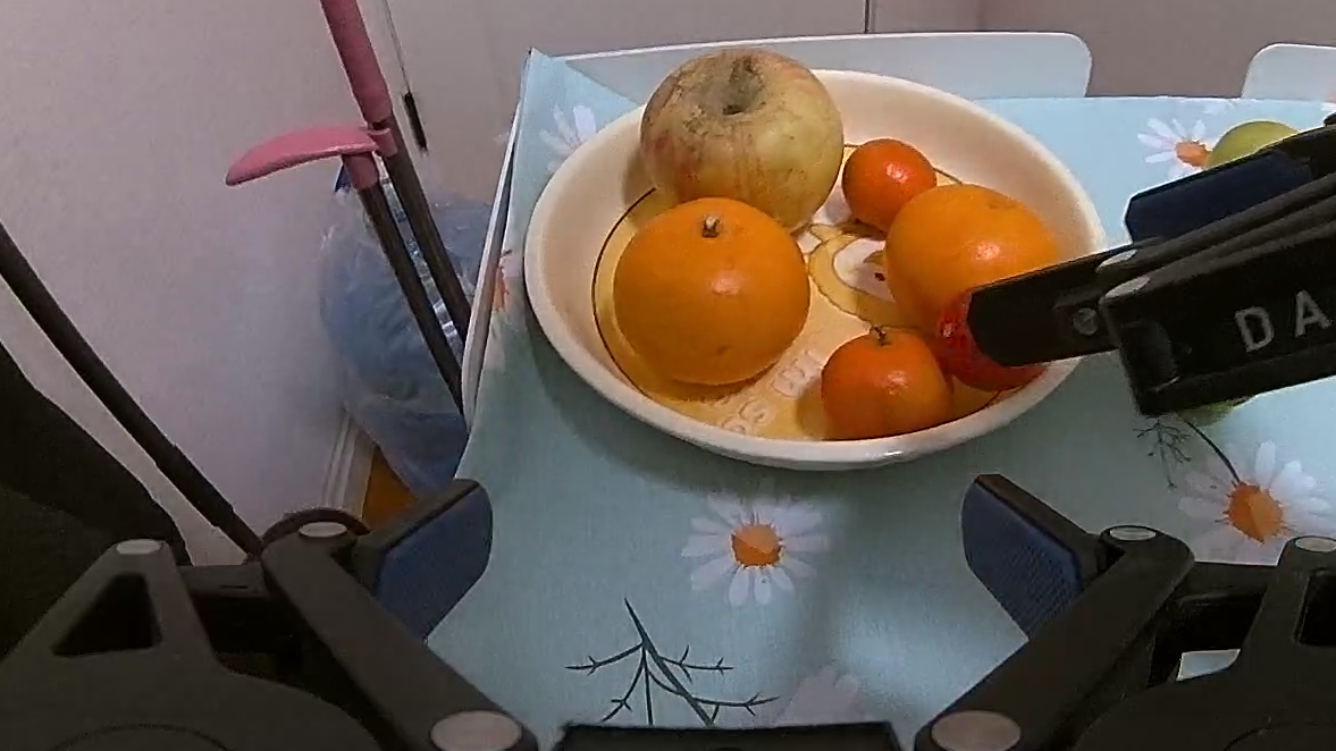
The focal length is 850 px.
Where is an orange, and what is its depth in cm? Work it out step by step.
Pixel: (709, 287)
Edges: (644, 358), (778, 225)
Size in pixels = √((778 − 644)² + (358 − 225)²) = 189 px
Physical size ≈ 5.7 cm
Distance = focal length × physical size ÷ size in pixels = 850 × 5.7 ÷ 189 = 25.6 cm
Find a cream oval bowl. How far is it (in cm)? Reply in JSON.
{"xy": [589, 195], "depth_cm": 31.5}
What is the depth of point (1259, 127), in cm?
30.3
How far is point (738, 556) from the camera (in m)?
0.23
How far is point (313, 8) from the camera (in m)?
1.07
